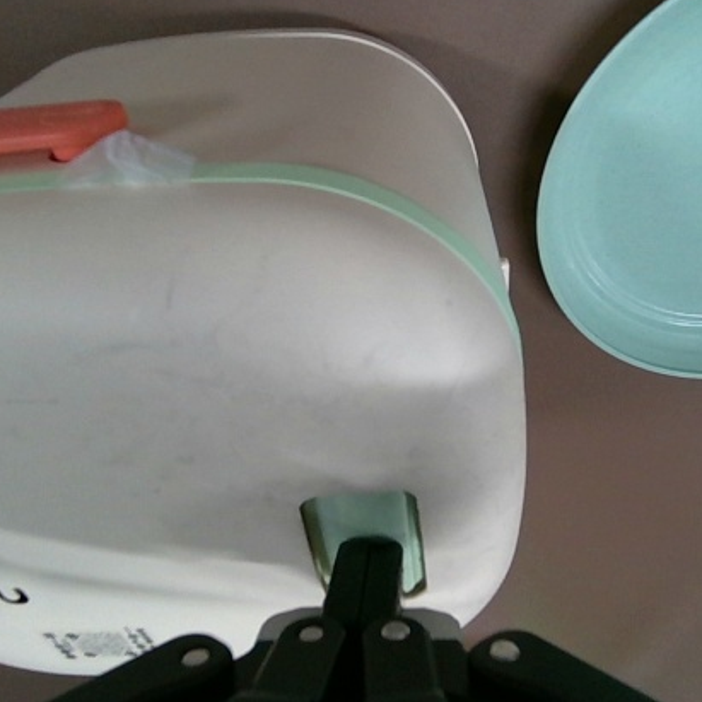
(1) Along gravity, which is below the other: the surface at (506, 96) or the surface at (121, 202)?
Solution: the surface at (506, 96)
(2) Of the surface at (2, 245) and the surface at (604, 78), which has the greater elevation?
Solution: the surface at (2, 245)
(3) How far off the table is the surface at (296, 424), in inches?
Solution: 7.2 inches
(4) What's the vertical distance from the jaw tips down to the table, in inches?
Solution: 7.2 inches
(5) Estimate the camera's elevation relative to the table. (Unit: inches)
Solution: 10.6 inches
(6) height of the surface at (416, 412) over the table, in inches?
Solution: 7.2 inches
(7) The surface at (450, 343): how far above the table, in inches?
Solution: 6.9 inches
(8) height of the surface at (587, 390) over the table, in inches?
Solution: 0.0 inches
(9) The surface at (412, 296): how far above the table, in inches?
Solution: 6.7 inches
